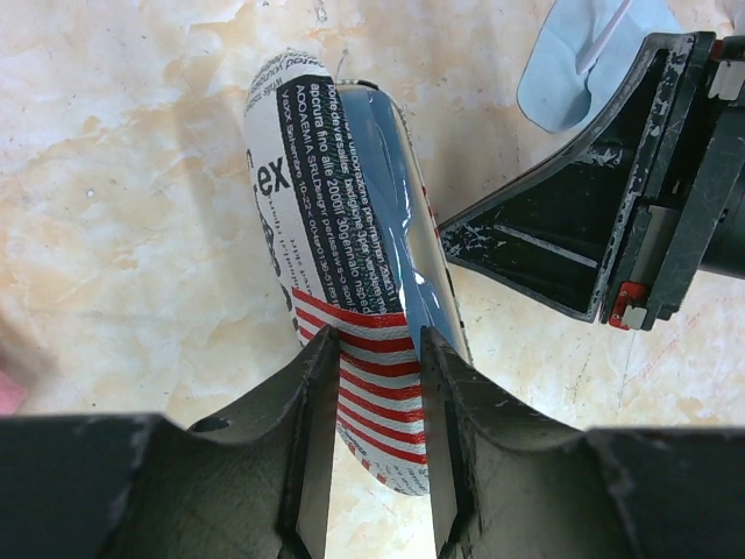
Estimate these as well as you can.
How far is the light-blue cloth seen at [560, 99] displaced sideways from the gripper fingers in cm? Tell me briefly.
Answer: I'd say 10.3 centimetres to the right.
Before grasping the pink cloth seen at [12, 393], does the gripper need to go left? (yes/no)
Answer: yes
